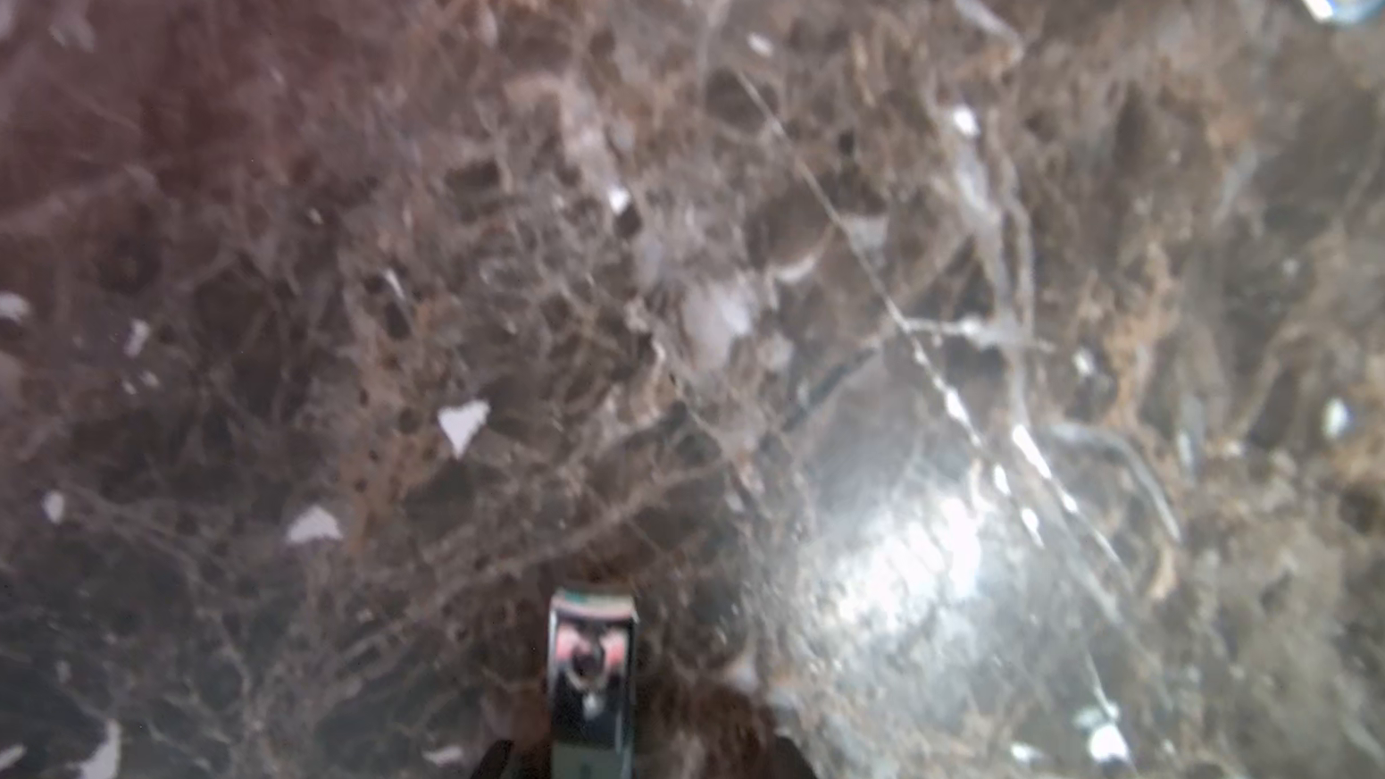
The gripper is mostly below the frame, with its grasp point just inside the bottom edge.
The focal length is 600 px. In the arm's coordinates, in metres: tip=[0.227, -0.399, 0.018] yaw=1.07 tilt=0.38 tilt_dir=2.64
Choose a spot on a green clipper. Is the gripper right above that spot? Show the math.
Green clipper: at (588, 766)
Where the gripper would land: (636, 771)
Error right in the picture ~ -0.007 m
Error up in the picture ~ 0.005 m
Picture right, in the arm's axes = (cos(yaw), sin(yaw)) = (cos(1.07), sin(1.07)) = (0.480, 0.877)
Picture up, in the arm's axes = (-sin(yaw), cos(yaw)) = (-0.877, 0.480)
Move = error right * picture right + error up * picture up = -0.007 * (0.480, 0.877) + 0.005 * (-0.877, 0.480) = (-0.008, -0.004) m
Goal = tip + move = (0.227, -0.399) + (-0.008, -0.004) = (0.219, -0.403) m
Length of the move = sqrt((-0.008)**2 + (-0.004)**2) = 0.009 m
Lined up (within 0.02 m)? 0.009 < 0.02, so yes
